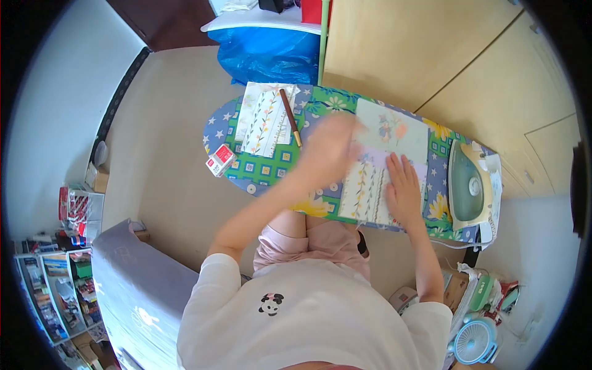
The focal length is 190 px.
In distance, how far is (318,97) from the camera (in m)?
0.393

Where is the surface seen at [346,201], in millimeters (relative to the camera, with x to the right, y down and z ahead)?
(103, 24, 379)

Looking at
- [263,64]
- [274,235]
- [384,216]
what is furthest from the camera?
[263,64]

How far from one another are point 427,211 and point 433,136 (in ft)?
0.634

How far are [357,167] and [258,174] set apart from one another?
0.208 m

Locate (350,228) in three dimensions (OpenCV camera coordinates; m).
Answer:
(0.217, 0.155, 0.723)

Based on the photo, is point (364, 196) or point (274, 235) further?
point (274, 235)

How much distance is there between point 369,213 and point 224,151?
327mm

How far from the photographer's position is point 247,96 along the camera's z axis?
1.264ft

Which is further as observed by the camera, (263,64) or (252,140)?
(263,64)

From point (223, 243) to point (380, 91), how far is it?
21.01 inches

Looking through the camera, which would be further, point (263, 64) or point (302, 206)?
point (263, 64)

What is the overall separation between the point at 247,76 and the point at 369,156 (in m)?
0.690

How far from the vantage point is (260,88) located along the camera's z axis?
387mm

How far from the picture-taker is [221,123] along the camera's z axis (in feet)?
1.278

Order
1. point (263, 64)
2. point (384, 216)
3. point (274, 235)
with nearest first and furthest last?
point (384, 216), point (274, 235), point (263, 64)

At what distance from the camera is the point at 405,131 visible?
38.7 centimetres

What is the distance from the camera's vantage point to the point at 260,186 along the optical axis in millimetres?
383

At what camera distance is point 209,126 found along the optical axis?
1.283ft

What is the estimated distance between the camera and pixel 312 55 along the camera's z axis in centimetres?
60.1

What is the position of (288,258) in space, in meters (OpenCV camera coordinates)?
(-0.022, 0.193, 0.502)

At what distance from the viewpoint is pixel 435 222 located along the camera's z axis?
0.369 m

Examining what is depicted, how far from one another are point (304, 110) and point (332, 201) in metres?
0.204
